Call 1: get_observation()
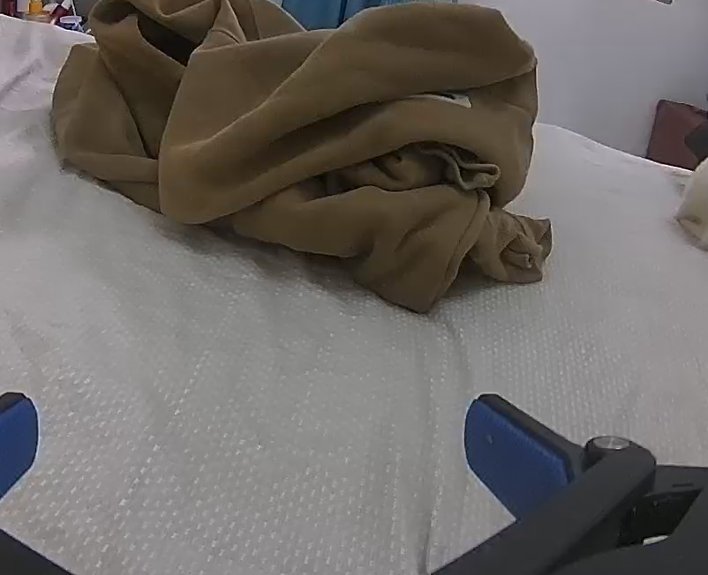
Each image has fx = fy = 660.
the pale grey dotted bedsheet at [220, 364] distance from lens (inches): 15.3
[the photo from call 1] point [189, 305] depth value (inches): 17.2
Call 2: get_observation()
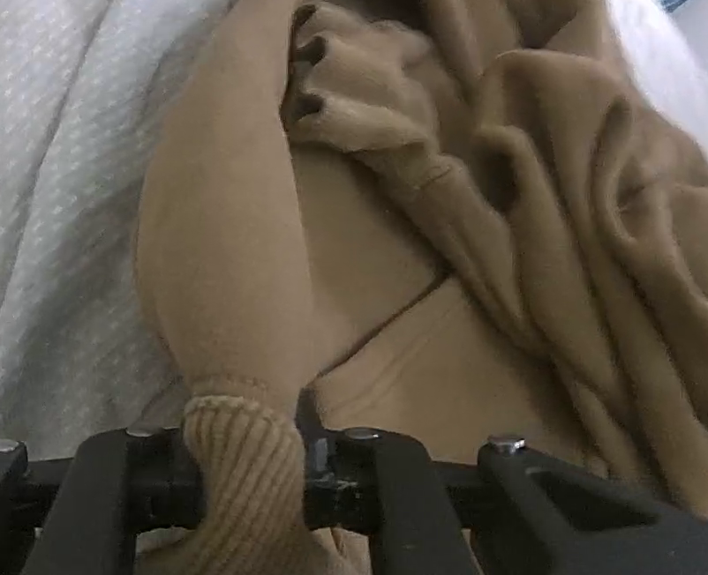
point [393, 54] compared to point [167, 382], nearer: point [167, 382]
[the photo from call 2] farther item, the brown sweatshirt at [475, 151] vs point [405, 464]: brown sweatshirt at [475, 151]
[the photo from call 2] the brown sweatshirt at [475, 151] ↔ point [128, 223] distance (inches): 6.1
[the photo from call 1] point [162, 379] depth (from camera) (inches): 14.3
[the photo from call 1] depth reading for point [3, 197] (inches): 20.0
